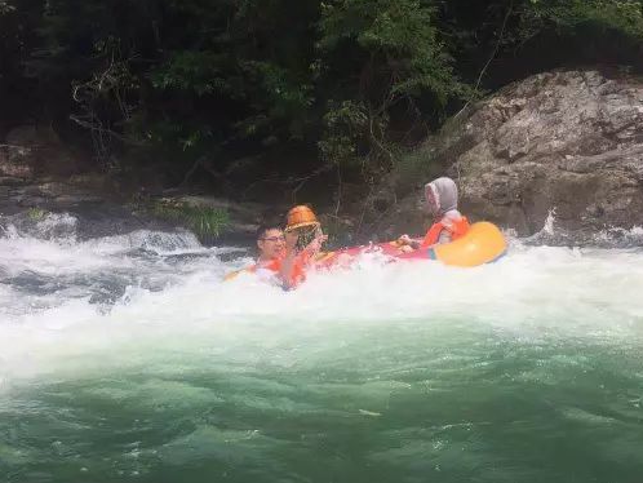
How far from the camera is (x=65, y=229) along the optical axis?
1032cm

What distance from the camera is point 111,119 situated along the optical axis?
1483 centimetres

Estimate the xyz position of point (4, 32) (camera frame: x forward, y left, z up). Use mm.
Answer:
(16048, 6830, 4501)

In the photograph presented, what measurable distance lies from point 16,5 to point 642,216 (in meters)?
13.1

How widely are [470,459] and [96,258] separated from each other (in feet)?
23.4

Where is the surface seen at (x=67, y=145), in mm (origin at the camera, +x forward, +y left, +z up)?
(15963, 5433, 2066)

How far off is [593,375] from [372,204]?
6.36 m

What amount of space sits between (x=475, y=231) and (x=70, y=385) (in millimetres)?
4250

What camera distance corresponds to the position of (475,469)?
2842 millimetres

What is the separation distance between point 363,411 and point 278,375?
77 centimetres

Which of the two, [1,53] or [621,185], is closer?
[621,185]

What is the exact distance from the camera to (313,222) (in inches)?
276

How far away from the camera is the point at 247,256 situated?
31.8 ft

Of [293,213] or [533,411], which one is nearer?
[533,411]

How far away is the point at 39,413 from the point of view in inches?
141

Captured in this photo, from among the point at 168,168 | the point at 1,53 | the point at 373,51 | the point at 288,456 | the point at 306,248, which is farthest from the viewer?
the point at 1,53

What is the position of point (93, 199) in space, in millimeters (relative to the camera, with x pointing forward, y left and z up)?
(12693, 3878, 718)

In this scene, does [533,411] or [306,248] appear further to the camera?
[306,248]

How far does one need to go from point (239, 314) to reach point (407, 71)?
568 centimetres

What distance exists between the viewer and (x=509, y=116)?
30.9ft

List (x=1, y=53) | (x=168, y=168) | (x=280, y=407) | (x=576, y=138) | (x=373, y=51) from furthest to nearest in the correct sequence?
(x=1, y=53), (x=168, y=168), (x=373, y=51), (x=576, y=138), (x=280, y=407)

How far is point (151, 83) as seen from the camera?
13.8m

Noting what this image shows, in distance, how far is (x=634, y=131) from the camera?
27.7 ft
